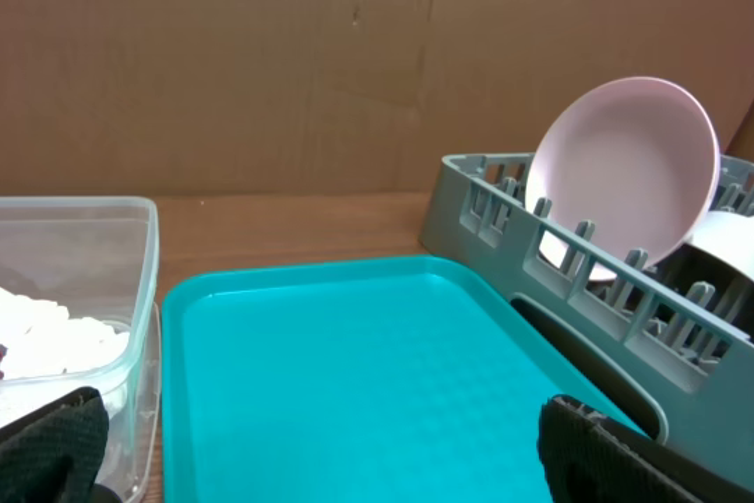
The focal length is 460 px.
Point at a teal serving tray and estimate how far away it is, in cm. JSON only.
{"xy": [362, 377], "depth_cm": 33.4}
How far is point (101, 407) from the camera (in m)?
0.09
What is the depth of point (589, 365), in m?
0.34
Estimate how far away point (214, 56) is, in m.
0.52
